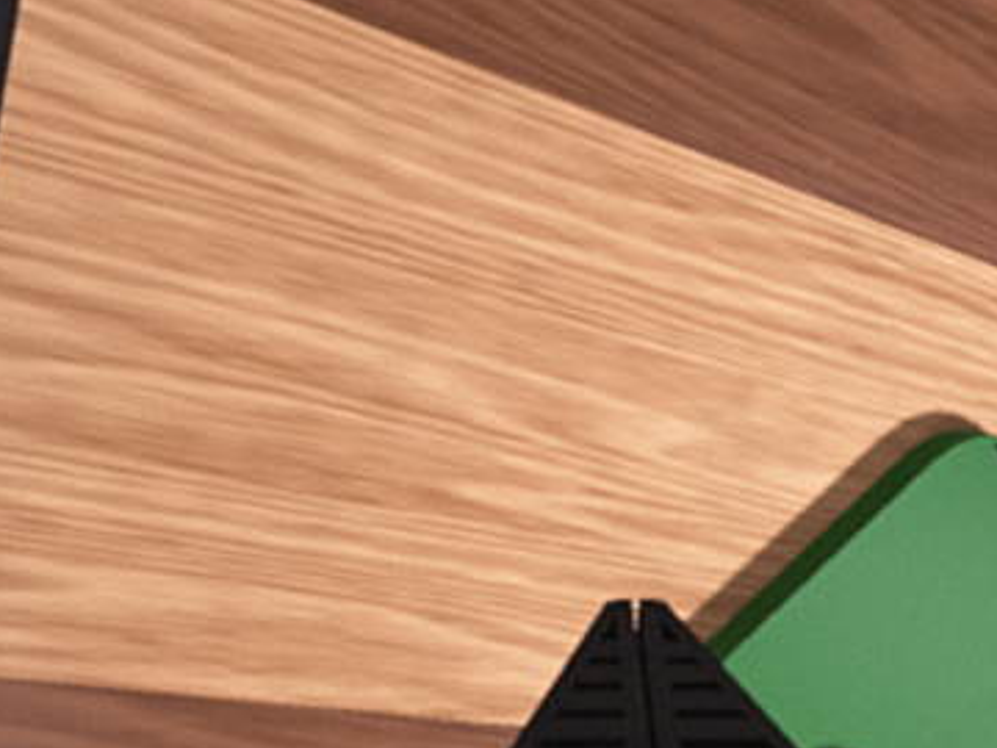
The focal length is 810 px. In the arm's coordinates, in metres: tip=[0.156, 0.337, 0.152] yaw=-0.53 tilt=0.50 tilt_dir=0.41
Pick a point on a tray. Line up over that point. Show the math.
Tray: pixel (967, 674)
Where the gripper would land: (468, 448)
Gap right in the image ≈ 0.211 m
Gap up in the image ≈ -0.113 m
Image right, in the arm's axes = (cos(yaw), sin(yaw)) = (cos(-0.53), sin(-0.53)) = (0.863, -0.506)
Image up, in the arm's axes = (-sin(yaw), cos(yaw)) = (0.506, 0.863)
Move = gap right × image right + gap up × image up = 0.211 × (0.863, -0.506) + (-0.113) × (0.506, 0.863) = (0.125, -0.204) m
New position = tip + move = (0.156, 0.337) + (0.125, -0.204) = (0.281, 0.133) m
Distance to move = √(0.125² + (-0.204)²) = 0.239 m
Lined up before moving (within 0.02 m)? 0.239 ≥ 0.02, so no
